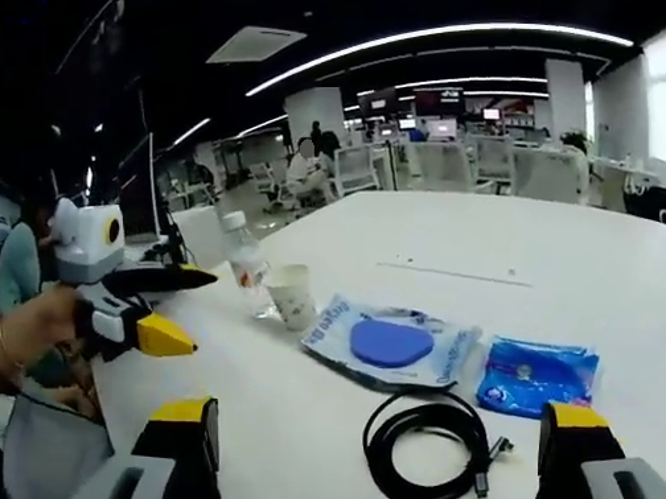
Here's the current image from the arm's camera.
Input: Say the depth of the bottle @ x=250, y=267. (Unit: mm) No need to be exact. Reply in plain English.
Output: Depth: 398 mm.
Input: In this image, is the cup @ x=297, y=304 narrower than 100 mm? (yes/no)
Output: Yes
